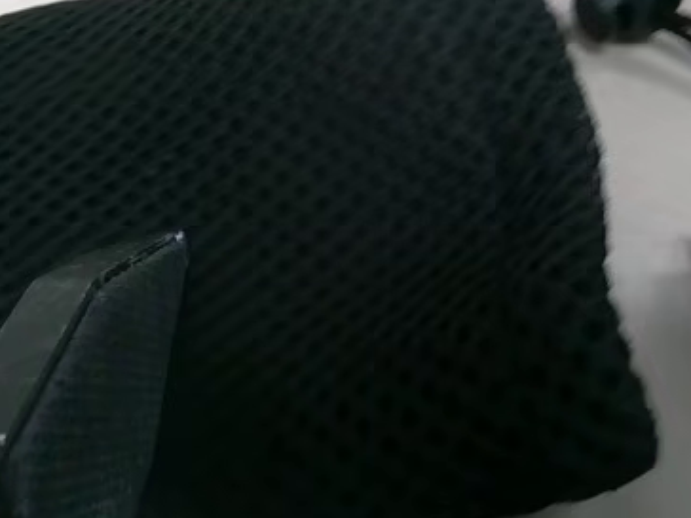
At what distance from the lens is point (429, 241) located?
0.315 ft

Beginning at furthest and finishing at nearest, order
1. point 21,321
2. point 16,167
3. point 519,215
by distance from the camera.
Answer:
point 16,167
point 519,215
point 21,321

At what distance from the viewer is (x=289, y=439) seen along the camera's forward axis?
3.58 inches

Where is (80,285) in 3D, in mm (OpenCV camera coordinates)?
(-27, 3, 78)

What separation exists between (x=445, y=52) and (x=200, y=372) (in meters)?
0.056

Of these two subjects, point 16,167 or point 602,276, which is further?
point 16,167

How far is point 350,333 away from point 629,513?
38mm

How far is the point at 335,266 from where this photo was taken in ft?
0.319

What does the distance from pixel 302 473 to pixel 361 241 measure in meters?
0.029

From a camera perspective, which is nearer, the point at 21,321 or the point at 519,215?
the point at 21,321

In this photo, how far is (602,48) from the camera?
0.124m

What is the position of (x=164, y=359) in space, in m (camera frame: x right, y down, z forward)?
(-0.022, 0.012, 0.094)

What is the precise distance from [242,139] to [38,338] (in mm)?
48

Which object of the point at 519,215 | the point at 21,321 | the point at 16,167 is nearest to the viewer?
the point at 21,321

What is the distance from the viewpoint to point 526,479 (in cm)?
8.6

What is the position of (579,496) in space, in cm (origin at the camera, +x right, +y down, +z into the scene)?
(2.7, 2.7, 8.7)

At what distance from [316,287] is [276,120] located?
0.027 m

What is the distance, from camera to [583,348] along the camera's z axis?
8.6 centimetres

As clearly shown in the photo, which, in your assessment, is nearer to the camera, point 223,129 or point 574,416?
point 574,416

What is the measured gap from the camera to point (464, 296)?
0.094m

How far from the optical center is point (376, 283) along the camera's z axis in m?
0.095

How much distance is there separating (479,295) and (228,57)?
0.175 ft

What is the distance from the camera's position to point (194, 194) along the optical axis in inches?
4.20
